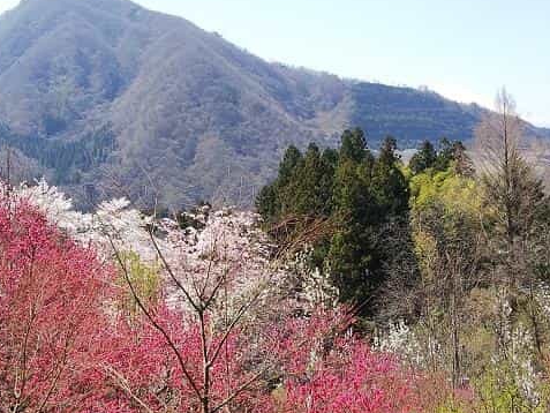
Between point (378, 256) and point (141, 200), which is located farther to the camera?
point (378, 256)

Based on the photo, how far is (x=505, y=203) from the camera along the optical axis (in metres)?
20.6

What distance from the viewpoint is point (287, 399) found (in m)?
9.18

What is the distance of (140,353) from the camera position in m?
8.05

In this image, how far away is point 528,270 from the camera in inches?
764

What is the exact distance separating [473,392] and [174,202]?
345 inches

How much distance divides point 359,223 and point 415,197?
23.2 ft

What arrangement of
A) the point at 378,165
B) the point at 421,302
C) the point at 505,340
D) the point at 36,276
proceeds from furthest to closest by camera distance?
the point at 378,165, the point at 421,302, the point at 505,340, the point at 36,276

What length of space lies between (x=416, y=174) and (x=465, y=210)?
691 cm

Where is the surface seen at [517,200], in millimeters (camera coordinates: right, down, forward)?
(8317, -217, 20631)

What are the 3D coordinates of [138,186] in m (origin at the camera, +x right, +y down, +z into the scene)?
(-0.93, -0.14, 4.20)

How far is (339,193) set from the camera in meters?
25.2

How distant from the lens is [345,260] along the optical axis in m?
22.8

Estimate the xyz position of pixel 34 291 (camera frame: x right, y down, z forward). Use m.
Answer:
(-2.49, 0.88, 6.34)

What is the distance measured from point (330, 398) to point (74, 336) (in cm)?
345

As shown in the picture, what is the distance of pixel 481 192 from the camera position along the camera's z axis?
2395 cm

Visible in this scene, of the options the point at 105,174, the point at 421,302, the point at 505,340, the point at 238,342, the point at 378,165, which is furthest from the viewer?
the point at 378,165

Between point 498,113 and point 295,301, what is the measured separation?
10.1 m

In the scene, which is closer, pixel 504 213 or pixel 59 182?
pixel 504 213

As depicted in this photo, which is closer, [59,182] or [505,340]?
[505,340]

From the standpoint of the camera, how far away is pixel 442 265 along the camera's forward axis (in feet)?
66.7

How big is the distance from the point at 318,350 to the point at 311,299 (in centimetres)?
623

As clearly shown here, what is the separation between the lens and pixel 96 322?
8.20 m
